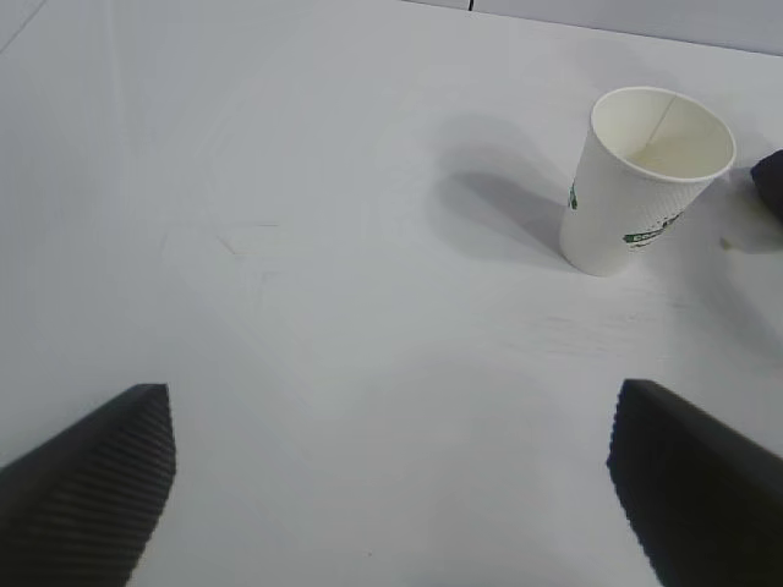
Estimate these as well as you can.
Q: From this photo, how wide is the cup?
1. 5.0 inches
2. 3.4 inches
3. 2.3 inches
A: 2
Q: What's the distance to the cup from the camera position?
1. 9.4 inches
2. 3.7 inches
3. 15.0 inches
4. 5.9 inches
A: 3
